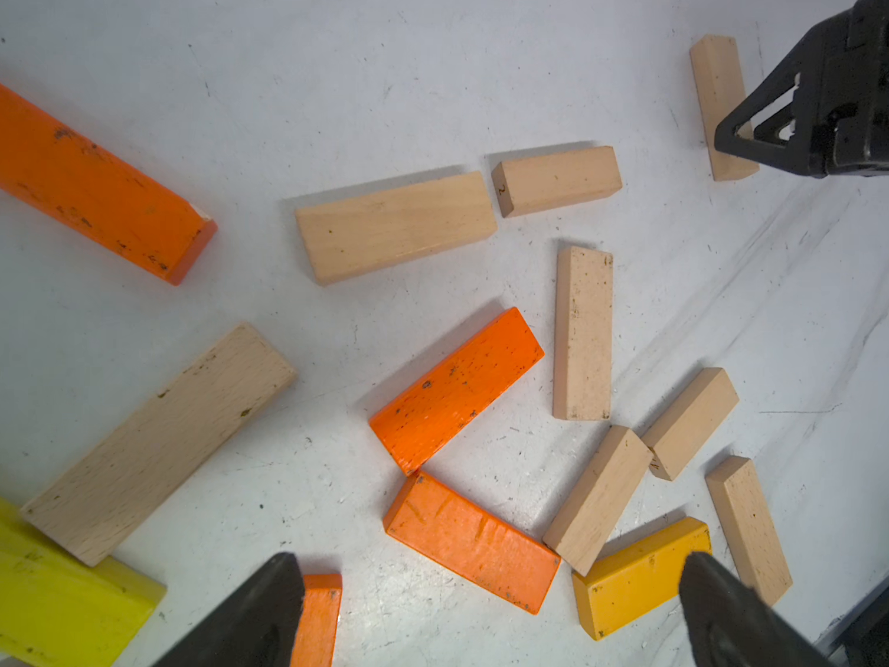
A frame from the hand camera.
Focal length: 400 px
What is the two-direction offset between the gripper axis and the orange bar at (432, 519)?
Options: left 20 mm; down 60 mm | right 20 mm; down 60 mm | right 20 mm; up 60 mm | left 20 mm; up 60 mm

left 20 mm; down 60 mm

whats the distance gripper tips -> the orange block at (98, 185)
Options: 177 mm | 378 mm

177 mm

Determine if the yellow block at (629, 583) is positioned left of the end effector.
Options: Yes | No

No

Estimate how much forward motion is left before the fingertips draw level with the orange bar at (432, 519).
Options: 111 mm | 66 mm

66 mm

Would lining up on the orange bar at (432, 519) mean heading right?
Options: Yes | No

No

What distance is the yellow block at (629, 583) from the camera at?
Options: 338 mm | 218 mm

218 mm

